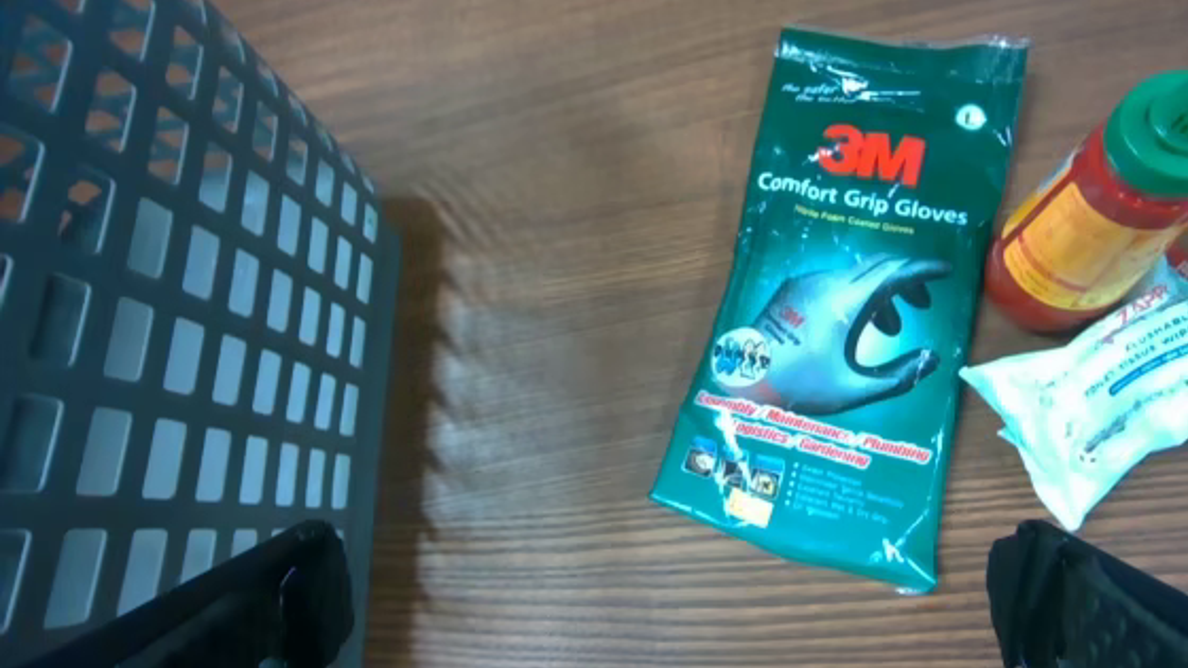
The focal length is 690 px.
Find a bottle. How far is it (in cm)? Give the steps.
Pixel: (1087, 236)
Edges: (1089, 137), (1183, 229)
Size in pixels = sqrt((1183 - 1089)**2 + (229 - 137)**2) = 132 px
Real size ~ 4.5 cm
Depth = focal length * real size / size in pixels = 690 * 4.5 / 132 = 23.5 cm
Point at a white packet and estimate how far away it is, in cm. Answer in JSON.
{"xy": [1106, 399], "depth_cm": 30.4}
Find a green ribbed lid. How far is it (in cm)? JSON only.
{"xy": [1180, 134], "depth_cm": 21.2}
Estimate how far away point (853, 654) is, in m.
0.323
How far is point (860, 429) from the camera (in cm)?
33.5
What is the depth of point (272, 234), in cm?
30.1
